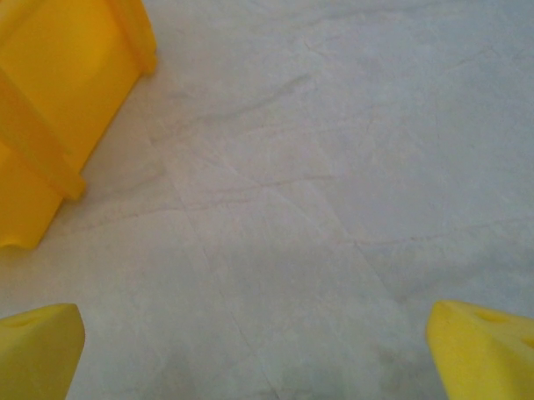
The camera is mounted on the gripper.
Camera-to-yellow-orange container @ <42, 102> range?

14.4 cm

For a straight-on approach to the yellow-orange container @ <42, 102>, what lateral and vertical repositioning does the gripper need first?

left by 8.9 cm, up by 4.2 cm

